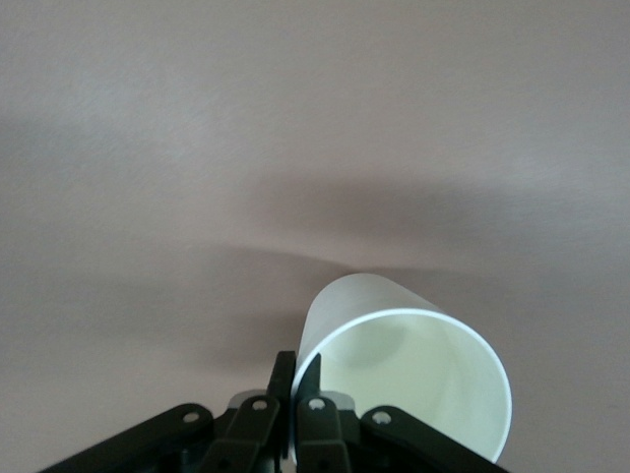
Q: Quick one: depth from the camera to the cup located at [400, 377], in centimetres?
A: 19.7
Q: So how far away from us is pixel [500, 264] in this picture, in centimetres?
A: 22.9
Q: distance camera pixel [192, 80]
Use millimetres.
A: 205
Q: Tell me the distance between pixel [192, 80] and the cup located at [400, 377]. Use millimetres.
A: 186
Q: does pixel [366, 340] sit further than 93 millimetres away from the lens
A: Yes.
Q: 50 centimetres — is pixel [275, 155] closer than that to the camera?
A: Yes.
